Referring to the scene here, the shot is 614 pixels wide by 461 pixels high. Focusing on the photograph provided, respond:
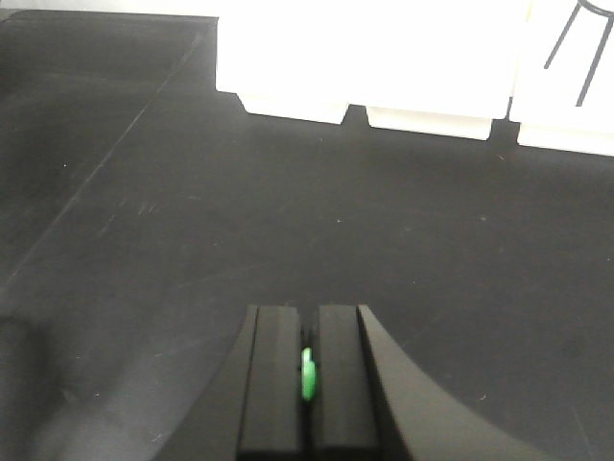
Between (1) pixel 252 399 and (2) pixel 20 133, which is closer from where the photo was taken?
(1) pixel 252 399

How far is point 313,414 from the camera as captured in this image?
8.2 cm

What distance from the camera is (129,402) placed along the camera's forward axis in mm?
397

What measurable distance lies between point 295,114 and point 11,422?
0.414m

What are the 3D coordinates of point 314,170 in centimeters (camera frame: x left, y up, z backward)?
(-0.7, 5.0, -52.2)

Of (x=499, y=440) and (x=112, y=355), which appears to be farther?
(x=112, y=355)

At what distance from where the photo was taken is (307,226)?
0.476 meters

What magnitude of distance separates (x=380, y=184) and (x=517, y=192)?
13.1 centimetres

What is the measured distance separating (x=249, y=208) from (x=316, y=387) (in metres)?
0.422

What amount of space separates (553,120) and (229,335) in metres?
0.343

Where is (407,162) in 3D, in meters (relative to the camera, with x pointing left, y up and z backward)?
(-0.106, 0.056, -0.505)

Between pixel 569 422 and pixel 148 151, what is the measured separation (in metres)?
0.510

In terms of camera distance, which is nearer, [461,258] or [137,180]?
[461,258]

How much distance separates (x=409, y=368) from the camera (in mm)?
87

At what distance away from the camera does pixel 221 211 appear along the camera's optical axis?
50.7 cm

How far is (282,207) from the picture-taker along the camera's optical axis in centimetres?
49.7

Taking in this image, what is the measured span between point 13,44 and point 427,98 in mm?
744

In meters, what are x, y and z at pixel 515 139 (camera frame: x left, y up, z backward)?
(-0.216, 0.079, -0.498)

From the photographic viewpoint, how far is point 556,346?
1.202 ft

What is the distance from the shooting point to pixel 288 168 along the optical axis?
1.739ft

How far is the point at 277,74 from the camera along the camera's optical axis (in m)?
0.527

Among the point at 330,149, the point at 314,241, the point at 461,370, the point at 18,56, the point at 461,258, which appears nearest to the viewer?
the point at 461,370

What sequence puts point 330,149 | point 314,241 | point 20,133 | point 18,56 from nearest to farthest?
point 314,241, point 330,149, point 20,133, point 18,56
